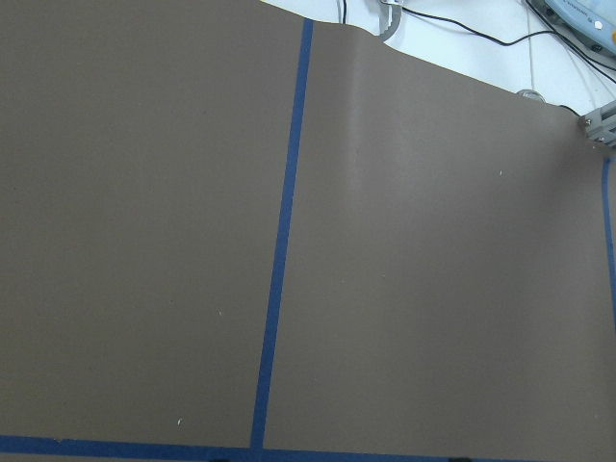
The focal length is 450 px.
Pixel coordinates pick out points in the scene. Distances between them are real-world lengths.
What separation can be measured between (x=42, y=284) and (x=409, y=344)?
0.299 meters

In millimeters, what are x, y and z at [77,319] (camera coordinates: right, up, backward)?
(-163, -61, -316)

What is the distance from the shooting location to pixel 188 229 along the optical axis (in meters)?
0.358

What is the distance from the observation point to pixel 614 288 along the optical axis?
512 millimetres

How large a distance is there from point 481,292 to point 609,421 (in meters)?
0.199

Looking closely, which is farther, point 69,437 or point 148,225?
point 148,225

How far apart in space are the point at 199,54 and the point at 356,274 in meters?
0.242

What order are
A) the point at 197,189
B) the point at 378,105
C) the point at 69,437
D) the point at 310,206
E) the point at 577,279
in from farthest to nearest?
the point at 577,279
the point at 378,105
the point at 310,206
the point at 197,189
the point at 69,437

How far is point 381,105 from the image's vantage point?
17.95 inches

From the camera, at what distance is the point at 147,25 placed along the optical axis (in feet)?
1.271

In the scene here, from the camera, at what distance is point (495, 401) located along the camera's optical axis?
0.420m

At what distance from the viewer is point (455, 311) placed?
0.428m

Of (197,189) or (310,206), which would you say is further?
(310,206)

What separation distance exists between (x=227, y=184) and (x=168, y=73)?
0.357 ft

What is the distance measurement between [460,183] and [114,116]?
0.337m

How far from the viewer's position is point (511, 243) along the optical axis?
0.473 meters

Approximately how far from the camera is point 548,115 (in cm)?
54.1

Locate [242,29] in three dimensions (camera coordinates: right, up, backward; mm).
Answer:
(-62, 191, -420)

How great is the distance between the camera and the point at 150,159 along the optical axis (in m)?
0.361

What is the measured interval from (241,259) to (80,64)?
0.203 metres

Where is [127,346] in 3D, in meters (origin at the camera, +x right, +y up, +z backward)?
(-0.130, -0.083, -0.323)

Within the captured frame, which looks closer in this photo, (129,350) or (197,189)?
(129,350)

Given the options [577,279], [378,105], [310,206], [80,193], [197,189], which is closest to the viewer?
[80,193]
